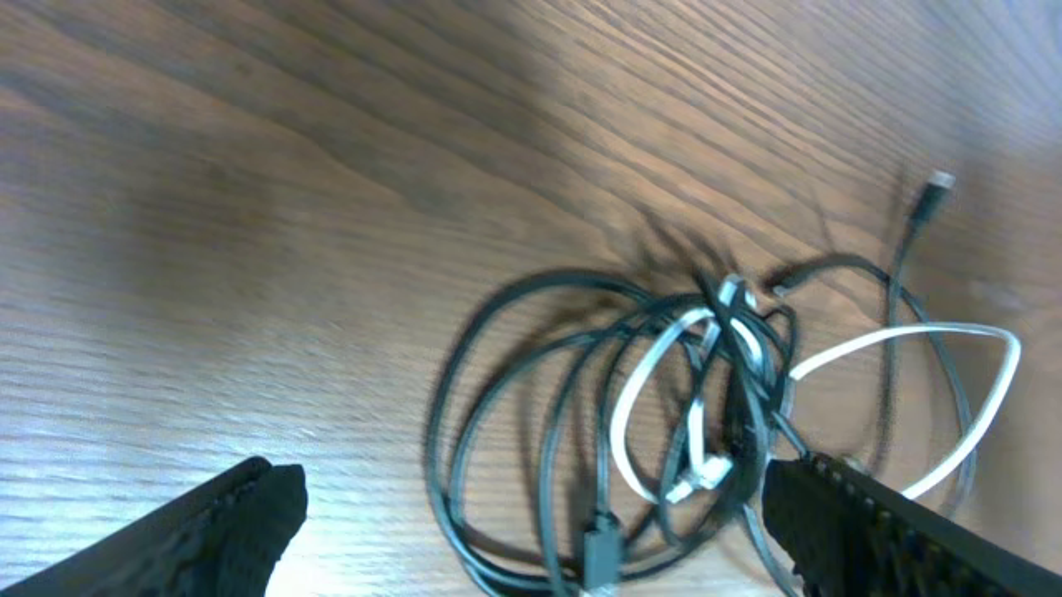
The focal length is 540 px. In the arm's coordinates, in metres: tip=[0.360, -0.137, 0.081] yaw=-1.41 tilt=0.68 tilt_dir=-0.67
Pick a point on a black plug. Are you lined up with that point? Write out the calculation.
Black plug: pixel (603, 536)
Going straight down, the gripper lands at: (387, 398)
Gap right in the picture: about 0.076 m
Gap up in the picture: about -0.057 m
Picture right, in the arm's axes = (cos(yaw), sin(yaw)) = (cos(-1.41), sin(-1.41)) = (0.160, -0.987)
Picture up, in the arm's axes = (-sin(yaw), cos(yaw)) = (0.987, 0.160)
Move = gap right * picture right + gap up * picture up = 0.076 * (0.160, -0.987) + (-0.057) * (0.987, 0.160) = (-0.044, -0.084) m
New position = tip + move = (0.360, -0.137) + (-0.044, -0.084) = (0.316, -0.221) m
Distance to move = sqrt((-0.044)^2 + (-0.084)^2) = 0.095 m
Lined up (within 0.02 m)? 0.095 >= 0.02, so no
